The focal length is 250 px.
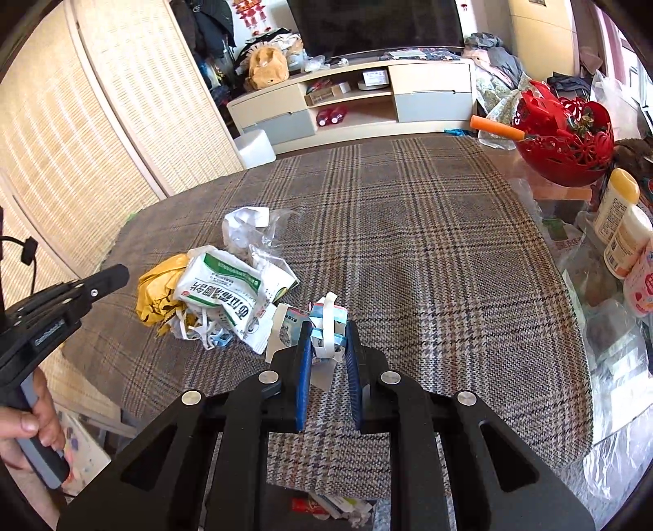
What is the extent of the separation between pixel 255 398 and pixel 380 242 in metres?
0.24

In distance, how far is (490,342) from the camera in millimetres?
175

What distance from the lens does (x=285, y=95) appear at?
3.911 ft

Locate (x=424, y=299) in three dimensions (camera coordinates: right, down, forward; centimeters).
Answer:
(9.1, 2.8, 21.8)

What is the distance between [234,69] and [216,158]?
1027 millimetres

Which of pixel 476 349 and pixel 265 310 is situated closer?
pixel 476 349

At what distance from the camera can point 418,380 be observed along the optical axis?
17.5 cm

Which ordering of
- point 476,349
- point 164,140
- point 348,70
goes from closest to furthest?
point 476,349 < point 164,140 < point 348,70

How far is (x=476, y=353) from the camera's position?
173 mm

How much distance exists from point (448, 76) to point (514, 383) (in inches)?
56.80

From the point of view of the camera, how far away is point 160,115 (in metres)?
0.66

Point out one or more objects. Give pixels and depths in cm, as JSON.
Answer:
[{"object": "plaid cloth", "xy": [429, 266], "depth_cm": 24.2}, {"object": "small blue-and-white wrapper", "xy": [326, 326], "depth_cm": 10.8}]

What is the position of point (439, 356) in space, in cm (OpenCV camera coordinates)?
(9.4, 7.2, 18.4)

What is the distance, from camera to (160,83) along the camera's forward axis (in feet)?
1.98

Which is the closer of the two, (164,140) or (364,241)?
(364,241)

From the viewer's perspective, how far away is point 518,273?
0.660 feet

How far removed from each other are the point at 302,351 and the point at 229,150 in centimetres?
122.4

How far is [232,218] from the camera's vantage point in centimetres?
26.7
